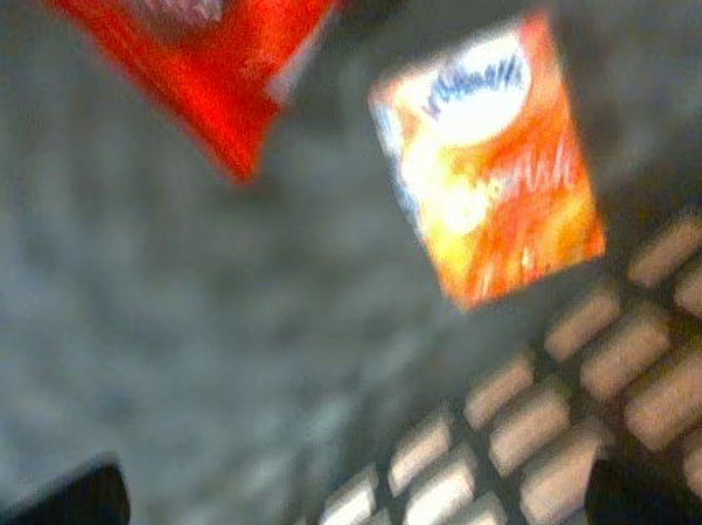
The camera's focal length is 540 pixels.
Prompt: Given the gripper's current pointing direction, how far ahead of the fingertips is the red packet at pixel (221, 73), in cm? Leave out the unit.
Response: 7.9

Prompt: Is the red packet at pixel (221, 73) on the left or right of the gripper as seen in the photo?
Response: left

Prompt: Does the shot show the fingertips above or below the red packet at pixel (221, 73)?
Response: below

